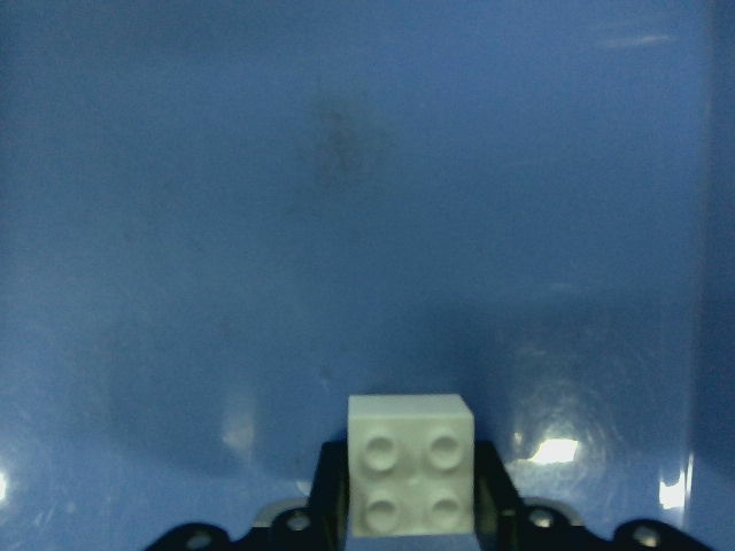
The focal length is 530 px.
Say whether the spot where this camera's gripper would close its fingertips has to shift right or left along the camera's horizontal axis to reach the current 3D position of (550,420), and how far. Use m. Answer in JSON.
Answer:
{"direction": "right", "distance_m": 0.045}

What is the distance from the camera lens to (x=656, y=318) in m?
0.17

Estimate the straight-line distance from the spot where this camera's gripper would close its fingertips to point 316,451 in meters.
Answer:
0.03

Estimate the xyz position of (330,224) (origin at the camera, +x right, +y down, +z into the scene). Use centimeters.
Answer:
(-1.3, -1.6, 16.4)

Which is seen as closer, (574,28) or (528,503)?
(528,503)

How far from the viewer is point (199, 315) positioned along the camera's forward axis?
16.4 cm

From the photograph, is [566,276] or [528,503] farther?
[566,276]

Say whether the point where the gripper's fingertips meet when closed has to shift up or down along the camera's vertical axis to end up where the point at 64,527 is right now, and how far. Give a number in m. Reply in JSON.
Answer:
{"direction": "down", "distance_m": 0.021}

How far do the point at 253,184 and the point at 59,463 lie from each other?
0.348ft

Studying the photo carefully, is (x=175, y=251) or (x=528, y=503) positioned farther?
(x=175, y=251)

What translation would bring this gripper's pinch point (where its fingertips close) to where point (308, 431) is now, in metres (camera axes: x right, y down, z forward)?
(-0.032, -0.009, 0.006)

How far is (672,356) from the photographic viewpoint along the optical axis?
169 millimetres

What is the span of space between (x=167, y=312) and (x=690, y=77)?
179mm

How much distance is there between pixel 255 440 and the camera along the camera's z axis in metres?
0.17

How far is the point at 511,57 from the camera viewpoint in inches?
6.44

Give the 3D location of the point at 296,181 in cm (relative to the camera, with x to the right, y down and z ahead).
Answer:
(-2.3, -2.8, 16.3)

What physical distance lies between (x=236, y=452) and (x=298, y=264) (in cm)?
6.2

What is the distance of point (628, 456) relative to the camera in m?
0.17

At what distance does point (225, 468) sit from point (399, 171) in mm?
108

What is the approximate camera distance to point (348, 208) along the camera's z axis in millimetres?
164

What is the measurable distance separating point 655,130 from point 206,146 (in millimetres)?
139

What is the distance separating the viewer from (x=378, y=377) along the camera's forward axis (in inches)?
6.54

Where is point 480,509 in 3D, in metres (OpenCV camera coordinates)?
(0.028, 0.062, 0.140)

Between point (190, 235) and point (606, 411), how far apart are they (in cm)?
14.2

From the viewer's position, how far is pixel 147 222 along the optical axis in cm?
16.2
